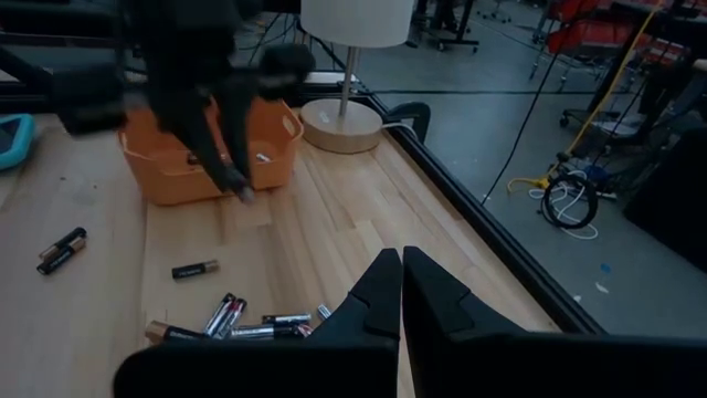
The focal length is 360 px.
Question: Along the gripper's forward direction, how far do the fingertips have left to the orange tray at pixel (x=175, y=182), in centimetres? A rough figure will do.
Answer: Looks like 28 centimetres.

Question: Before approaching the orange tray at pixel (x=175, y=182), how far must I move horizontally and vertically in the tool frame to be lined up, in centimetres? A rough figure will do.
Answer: The gripper should go 21 centimetres to the left and 6 centimetres down.

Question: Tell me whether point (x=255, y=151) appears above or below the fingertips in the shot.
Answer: In the shot, point (x=255, y=151) is above the fingertips.

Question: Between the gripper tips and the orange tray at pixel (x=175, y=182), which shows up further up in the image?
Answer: In the image, the orange tray at pixel (x=175, y=182) appears further up.

